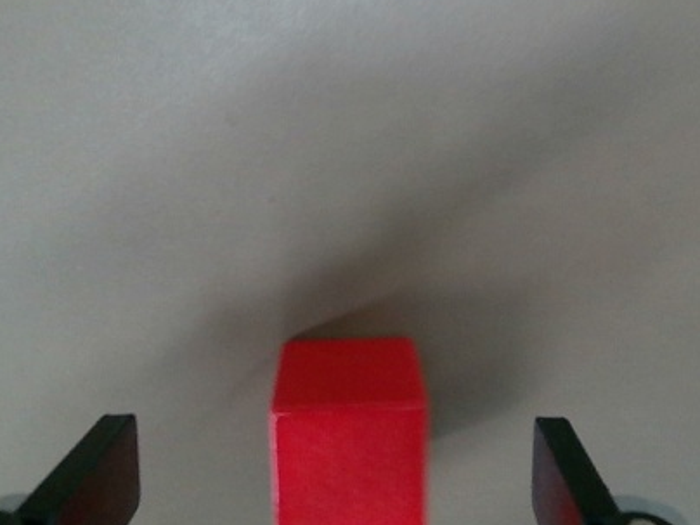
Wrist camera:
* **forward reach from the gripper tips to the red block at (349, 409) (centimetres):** 4
